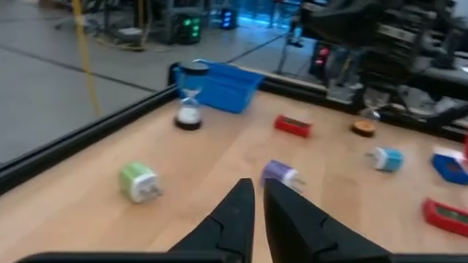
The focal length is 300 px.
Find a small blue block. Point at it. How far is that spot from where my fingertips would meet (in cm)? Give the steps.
Where the fingertips would meet: pixel (256, 188), depth ~ 11.0 cm
Small blue block: pixel (450, 170), depth ~ 45.6 cm
Forward = object depth - fingertip depth = 45.6 - 11.0 = 34.6 cm
Right of the fingertips ~ 33.2 cm
Down from the fingertips ~ 3.3 cm
Distance = sqrt(forward**2 + right**2 + down**2) = sqrt(34.6**2 + 33.2**2 + 3.3**2) = 48.1 cm
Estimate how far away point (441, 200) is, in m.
0.404
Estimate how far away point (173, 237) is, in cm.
28.0
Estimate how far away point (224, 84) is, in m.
0.544
